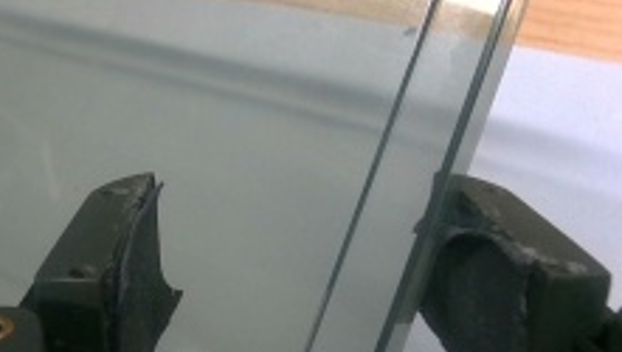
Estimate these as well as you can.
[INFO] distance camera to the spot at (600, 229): 13.7 cm
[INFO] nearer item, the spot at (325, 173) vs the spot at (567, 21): the spot at (325, 173)
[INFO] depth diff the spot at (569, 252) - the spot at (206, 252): -6.4 cm
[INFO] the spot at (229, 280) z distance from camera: 13.7 cm
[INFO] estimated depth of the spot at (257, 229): 14.4 cm
